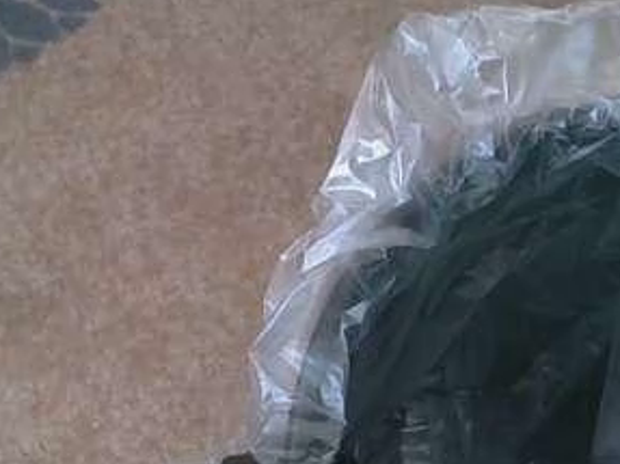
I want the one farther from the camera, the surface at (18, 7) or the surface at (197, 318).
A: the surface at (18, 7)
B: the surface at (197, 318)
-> A
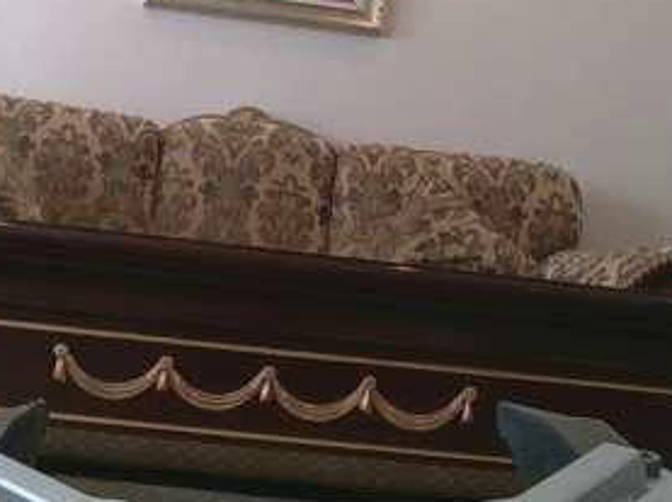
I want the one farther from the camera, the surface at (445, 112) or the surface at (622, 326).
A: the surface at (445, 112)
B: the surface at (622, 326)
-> A
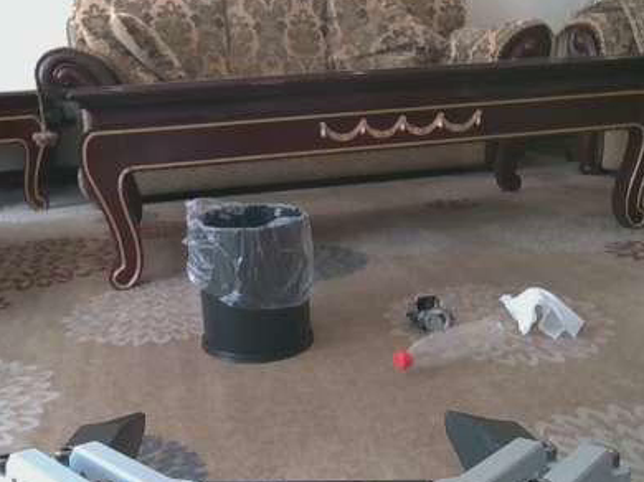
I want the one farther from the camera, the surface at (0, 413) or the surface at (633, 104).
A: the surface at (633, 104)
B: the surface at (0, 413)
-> A
